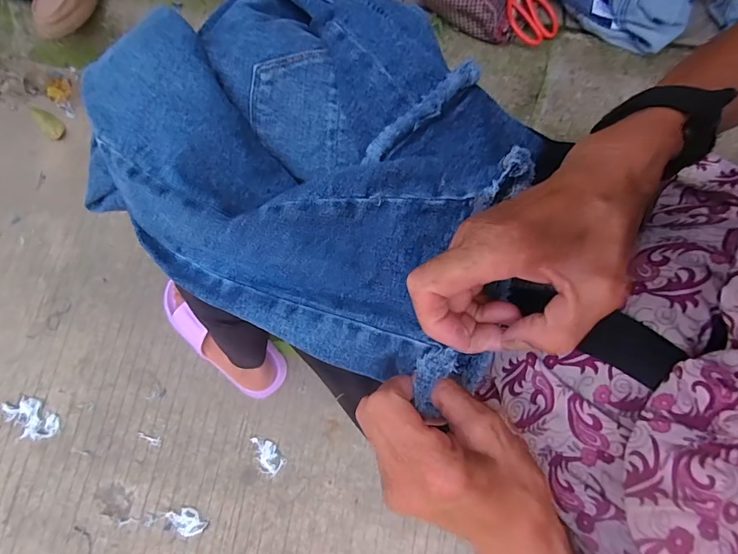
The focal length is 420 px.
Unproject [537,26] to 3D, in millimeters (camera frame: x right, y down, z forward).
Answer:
(299, -450, 785)

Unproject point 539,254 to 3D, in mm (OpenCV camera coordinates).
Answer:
(79, -11, 205)

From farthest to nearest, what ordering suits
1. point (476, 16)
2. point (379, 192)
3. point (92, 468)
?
point (476, 16)
point (92, 468)
point (379, 192)

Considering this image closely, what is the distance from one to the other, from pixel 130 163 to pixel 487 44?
70.1 cm

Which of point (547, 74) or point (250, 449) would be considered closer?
point (250, 449)

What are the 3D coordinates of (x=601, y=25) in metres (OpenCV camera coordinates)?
(0.411, -0.449, 0.789)

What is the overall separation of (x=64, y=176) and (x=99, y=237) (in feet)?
0.464

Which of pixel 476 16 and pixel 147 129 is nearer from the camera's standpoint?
pixel 147 129

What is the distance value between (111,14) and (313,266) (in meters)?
0.779

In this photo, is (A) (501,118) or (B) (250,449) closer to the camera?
(A) (501,118)

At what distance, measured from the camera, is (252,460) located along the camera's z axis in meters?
0.685

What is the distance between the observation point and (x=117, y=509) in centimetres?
64.6

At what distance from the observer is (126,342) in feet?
2.271

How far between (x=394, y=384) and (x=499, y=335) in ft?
0.210

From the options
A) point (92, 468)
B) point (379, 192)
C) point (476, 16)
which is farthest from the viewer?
point (476, 16)

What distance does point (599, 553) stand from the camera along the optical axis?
0.273 meters

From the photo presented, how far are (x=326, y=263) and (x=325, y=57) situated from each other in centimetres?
16.9

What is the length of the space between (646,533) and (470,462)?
8.5 centimetres

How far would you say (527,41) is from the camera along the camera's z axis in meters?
0.766

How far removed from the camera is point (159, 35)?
0.309 meters

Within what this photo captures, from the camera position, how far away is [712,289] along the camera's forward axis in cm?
26.7

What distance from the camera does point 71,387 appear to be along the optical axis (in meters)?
0.672

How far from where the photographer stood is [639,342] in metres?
0.259
